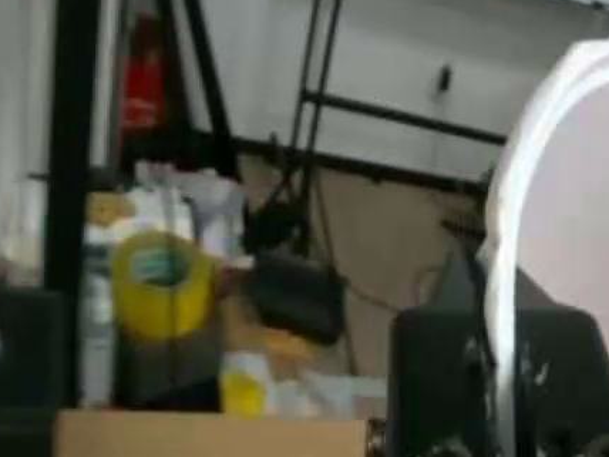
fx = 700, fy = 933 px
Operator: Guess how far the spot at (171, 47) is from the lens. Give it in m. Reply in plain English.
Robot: Relative to the camera, the spot at (171, 47) sits at a depth of 2.55 m.
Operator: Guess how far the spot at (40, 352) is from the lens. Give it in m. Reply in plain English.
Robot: Relative to the camera, the spot at (40, 352) sits at a depth of 0.54 m.
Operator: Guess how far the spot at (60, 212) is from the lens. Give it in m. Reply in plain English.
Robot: Relative to the camera, the spot at (60, 212) sits at a depth of 0.71 m.
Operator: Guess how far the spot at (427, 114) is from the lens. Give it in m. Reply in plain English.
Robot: Relative to the camera, the spot at (427, 114) sits at a depth of 3.10 m.
